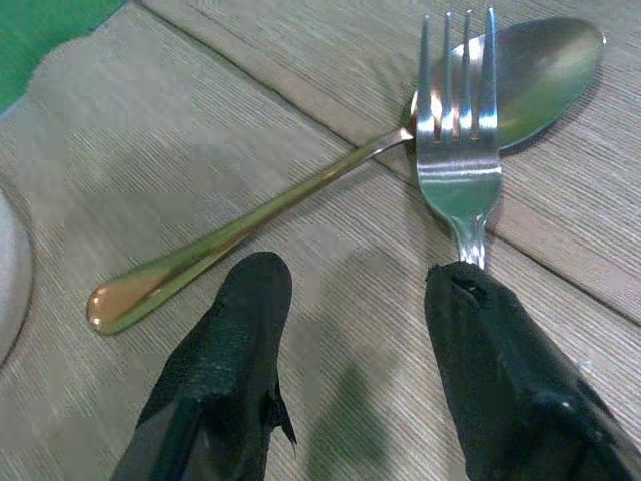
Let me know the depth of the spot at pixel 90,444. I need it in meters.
Maybe 0.142 m.
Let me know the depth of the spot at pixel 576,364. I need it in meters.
Maybe 0.119 m.
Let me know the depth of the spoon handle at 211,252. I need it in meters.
Maybe 0.148 m.
